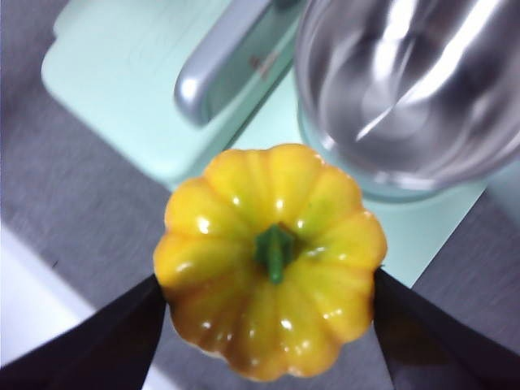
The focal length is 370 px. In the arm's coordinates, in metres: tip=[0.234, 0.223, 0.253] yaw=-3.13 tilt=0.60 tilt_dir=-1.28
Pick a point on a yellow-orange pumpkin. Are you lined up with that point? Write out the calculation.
Yellow-orange pumpkin: pixel (270, 256)
Going straight down, the gripper lands at: (269, 281)
Error right in the image ≈ 0.004 m
Error up in the image ≈ 0.008 m
Image right, in the arm's axes = (cos(yaw), sin(yaw)) = (cos(-3.13), sin(-3.13)) = (-1.000, -0.012)
Image up, in the arm's axes = (-sin(yaw), cos(yaw)) = (0.012, -1.000)
Move = error right · image right + error up · image up = 0.004 · (-1.000, -0.012) + 0.008 · (0.012, -1.000) = (-0.004, -0.008) m
New position = tip + move = (0.234, 0.223) + (-0.004, -0.008) = (0.230, 0.215) m
Length of the move = √((-0.004)² + (-0.008)²) = 0.009 m
Lined up (within 0.02 m)? 0.009 < 0.02, so yes
